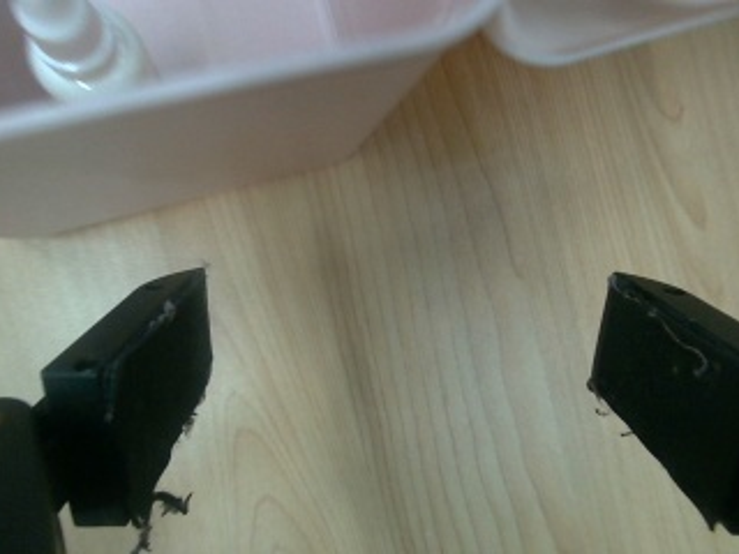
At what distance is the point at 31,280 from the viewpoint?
0.183 meters

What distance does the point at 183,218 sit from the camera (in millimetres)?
193

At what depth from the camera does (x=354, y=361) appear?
0.684 ft

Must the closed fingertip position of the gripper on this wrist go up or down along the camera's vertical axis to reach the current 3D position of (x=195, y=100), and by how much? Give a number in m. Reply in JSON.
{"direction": "up", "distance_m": 0.034}

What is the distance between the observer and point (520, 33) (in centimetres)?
21.7

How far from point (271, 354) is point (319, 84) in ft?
0.445

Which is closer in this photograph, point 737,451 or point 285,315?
point 737,451

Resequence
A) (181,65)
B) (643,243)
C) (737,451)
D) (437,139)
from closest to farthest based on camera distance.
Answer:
(737,451)
(181,65)
(437,139)
(643,243)

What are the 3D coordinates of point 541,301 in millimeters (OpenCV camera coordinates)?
(76, 11, 224)

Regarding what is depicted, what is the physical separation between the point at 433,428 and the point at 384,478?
0.097 feet

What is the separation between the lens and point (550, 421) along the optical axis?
0.227m

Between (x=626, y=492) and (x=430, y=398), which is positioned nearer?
(x=430, y=398)

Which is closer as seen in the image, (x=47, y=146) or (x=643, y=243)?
(x=47, y=146)

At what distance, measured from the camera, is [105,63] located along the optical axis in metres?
0.128

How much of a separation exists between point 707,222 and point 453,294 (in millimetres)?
130

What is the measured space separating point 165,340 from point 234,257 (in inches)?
4.88

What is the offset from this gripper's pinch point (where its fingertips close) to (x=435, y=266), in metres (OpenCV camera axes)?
(0.023, -0.011, 0.102)

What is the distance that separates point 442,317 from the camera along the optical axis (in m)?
0.215

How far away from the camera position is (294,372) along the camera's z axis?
20.4 cm

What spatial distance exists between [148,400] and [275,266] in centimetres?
13.1

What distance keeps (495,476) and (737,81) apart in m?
0.216

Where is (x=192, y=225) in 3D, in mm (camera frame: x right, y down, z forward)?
(-69, -20, 194)

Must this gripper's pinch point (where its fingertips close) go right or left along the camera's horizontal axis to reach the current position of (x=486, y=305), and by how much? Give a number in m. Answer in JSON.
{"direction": "right", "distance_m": 0.045}

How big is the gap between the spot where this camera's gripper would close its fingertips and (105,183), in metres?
0.075

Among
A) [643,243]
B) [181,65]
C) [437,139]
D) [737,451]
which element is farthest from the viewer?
[643,243]

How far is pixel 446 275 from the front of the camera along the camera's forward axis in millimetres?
215

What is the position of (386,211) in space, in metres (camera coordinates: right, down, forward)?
(0.007, -0.027, 0.209)
